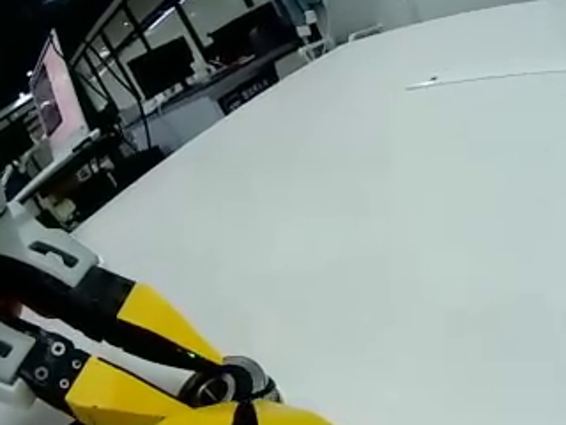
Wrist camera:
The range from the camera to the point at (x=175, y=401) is 0.123m.
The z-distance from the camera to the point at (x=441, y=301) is 0.152m.
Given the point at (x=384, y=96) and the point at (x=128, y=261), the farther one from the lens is the point at (x=384, y=96).
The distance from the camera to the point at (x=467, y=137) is 0.265m.
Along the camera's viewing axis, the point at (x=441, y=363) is 0.126m out.
